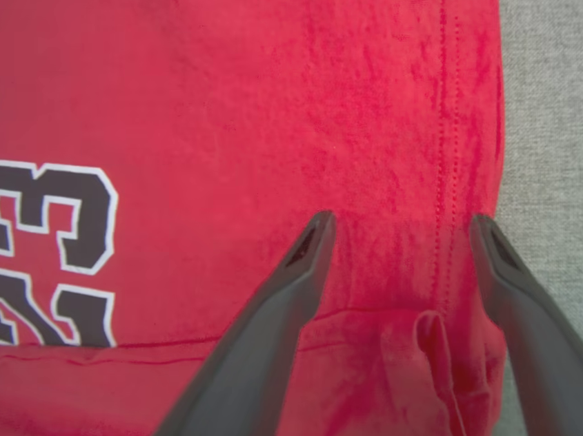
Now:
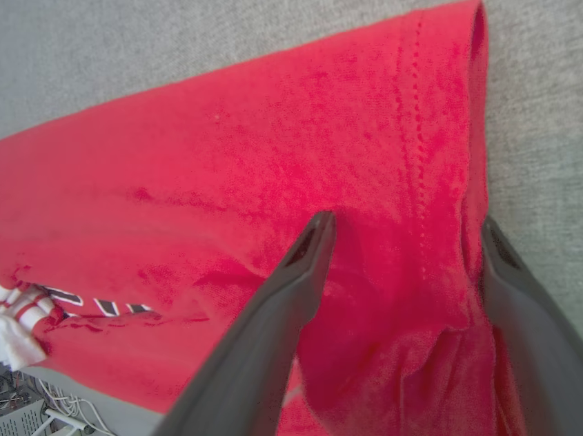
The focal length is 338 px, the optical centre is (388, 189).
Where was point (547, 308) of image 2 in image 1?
on the gripper
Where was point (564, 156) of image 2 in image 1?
[549, 252]
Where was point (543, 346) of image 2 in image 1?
on the gripper
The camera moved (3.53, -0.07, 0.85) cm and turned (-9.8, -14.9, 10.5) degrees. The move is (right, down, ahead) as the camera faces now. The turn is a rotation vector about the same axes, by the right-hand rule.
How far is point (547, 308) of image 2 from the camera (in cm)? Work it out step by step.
Match in image 1: it moves with the camera, so can't triangulate
Depth by eye ≈ 7.0 cm
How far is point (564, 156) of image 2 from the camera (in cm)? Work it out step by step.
Match in image 1: (549, 252)
Lens distortion: small
Without the rotation = (549, 252) rotated by (9.8, 14.9, -10.5) degrees = (678, 155)
Shift in x = 678 − 564 = 114 px
Pixels from centre = 678 − 388 = 290 px
Depth = (focal length × move right − pixels from centre × move ahead) ÷ shift = (338 × 3.53 − 290 × 0.85) ÷ 114 = (1193.14 − 246.5) ÷ 114 = 946.64 ÷ 114 = 8.3 cm
